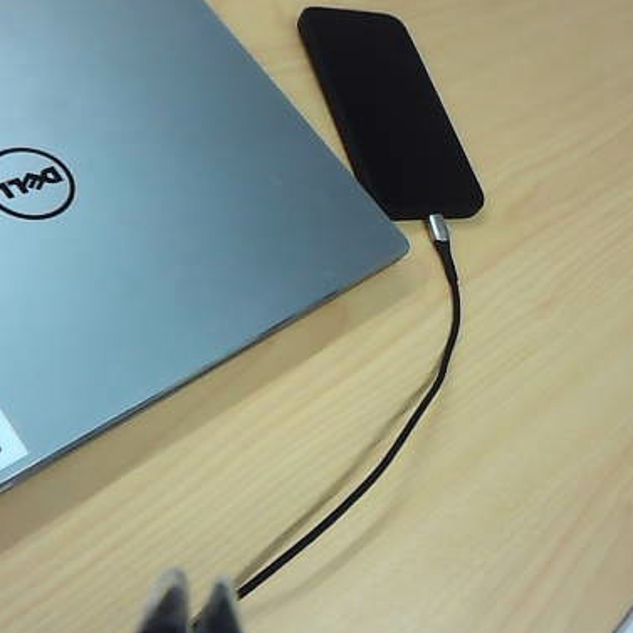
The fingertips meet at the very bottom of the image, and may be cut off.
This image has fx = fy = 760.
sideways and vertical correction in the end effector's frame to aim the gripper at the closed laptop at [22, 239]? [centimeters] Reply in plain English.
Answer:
The in-plane displacement from the gripper axis to the closed laptop at [22, 239] amounts to 9.8cm to the left and 5.2cm down.
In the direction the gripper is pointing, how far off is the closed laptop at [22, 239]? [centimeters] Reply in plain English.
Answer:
The approach depth from the fingertips to the closed laptop at [22, 239] is about 23.2cm.
